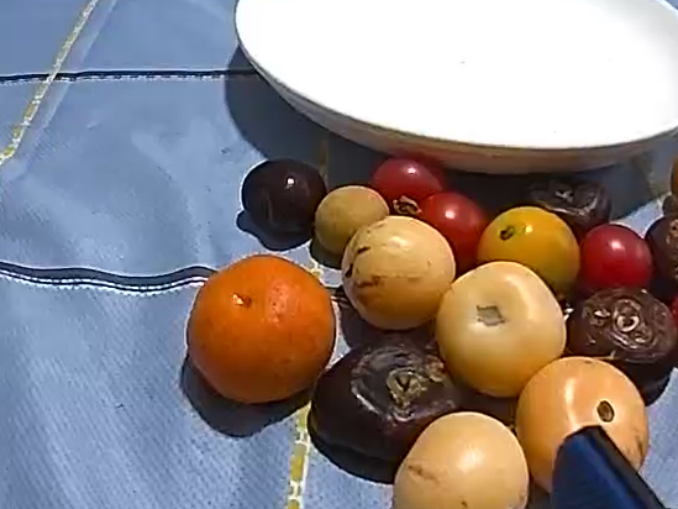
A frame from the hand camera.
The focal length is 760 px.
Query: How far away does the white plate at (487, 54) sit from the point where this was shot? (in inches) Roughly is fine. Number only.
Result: 16
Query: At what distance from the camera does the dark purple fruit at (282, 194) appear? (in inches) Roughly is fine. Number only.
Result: 12
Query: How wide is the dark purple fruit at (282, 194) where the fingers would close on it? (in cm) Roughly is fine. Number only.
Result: 3
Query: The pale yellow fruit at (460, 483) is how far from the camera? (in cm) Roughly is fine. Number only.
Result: 18
